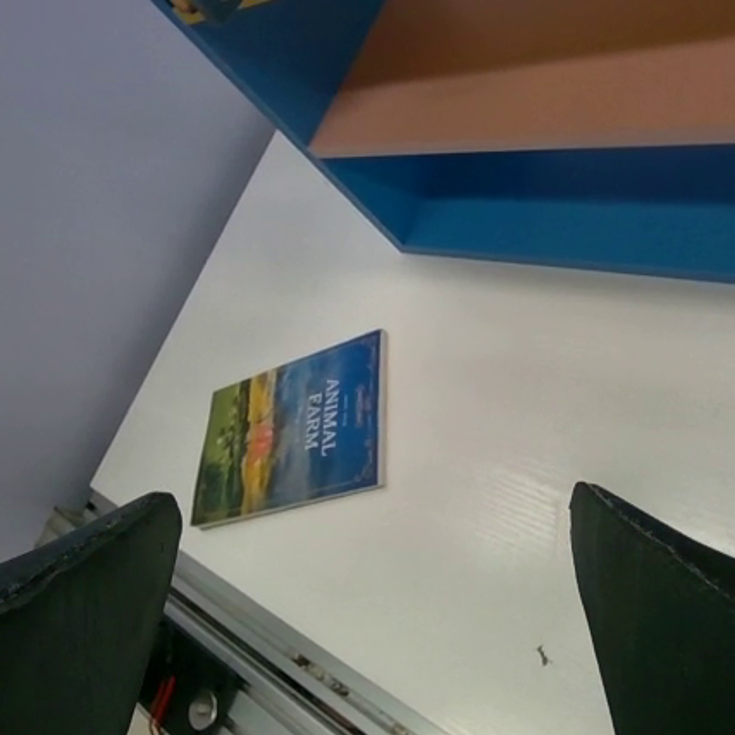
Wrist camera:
- What lateral offset do the fingertips have to make up to be aligned with the book at pixel [295, 434]?
(A) 0.08 m right
(B) 0.08 m left
- (B) 0.08 m left
- Moving forward 0.1 m along where it's aimed, does the hand stay short of the book at pixel [295, 434]?
(A) Yes
(B) No
- (A) Yes
